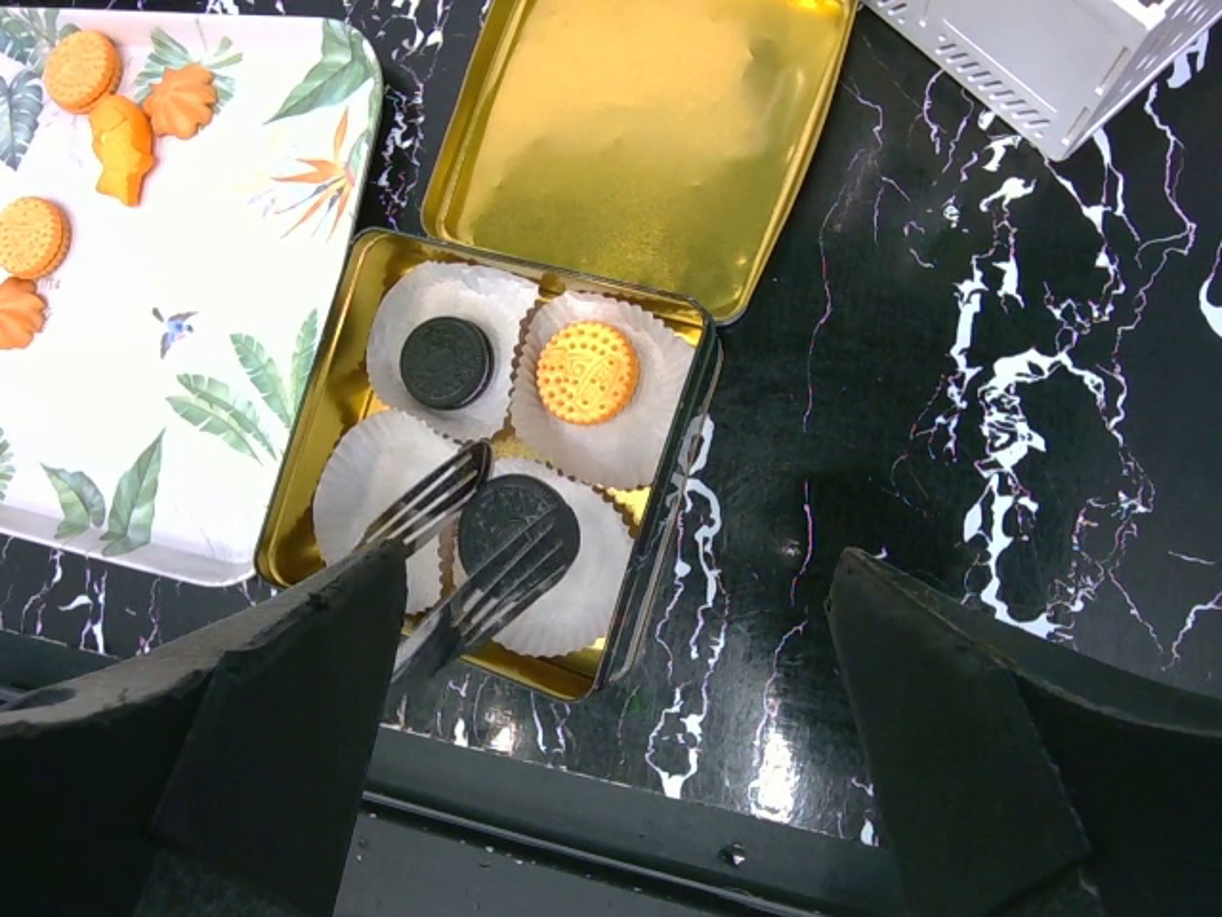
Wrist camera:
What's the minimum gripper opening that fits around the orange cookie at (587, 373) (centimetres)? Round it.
Around 5 cm, I'd say.
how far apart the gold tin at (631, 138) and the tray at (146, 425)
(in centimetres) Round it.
About 31 cm apart.
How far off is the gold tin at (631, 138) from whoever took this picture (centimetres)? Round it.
About 36 cm.
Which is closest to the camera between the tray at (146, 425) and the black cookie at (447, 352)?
The black cookie is nearer the lens.
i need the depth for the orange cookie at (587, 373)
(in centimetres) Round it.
It's 34 cm away.
